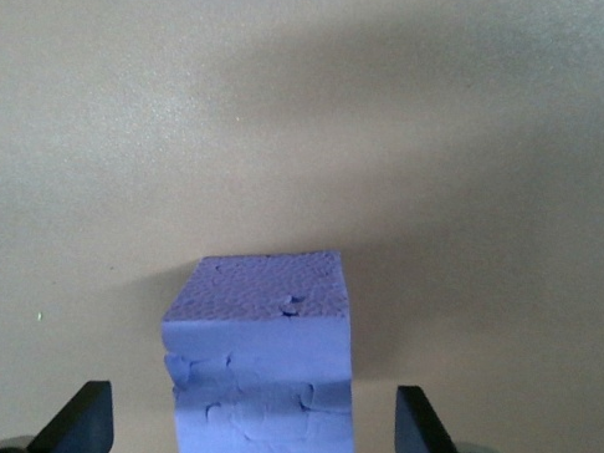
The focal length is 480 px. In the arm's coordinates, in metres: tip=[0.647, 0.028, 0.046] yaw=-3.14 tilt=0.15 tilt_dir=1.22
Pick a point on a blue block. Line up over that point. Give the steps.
Blue block: at (257, 325)
Going straight down, the gripper lands at: (254, 410)
Offset right in the picture: about 0.002 m
Offset up in the picture: about 0.034 m
Picture right, in the arm's axes = (cos(yaw), sin(yaw)) = (cos(-3.14), sin(-3.14)) = (-1.000, -0.002)
Picture up, in the arm's axes = (-sin(yaw), cos(yaw)) = (0.002, -1.000)
Move = offset right * picture right + offset up * picture up = 0.002 * (-1.000, -0.002) + 0.034 * (0.002, -1.000) = (-0.002, -0.034) m
Target = tip + move = (0.647, 0.028) + (-0.002, -0.034) = (0.645, -0.006) m
Length of the move = sqrt((-0.002)^2 + (-0.034)^2) = 0.034 m
Lined up before moving (within 0.02 m)? 0.034 >= 0.02, so no
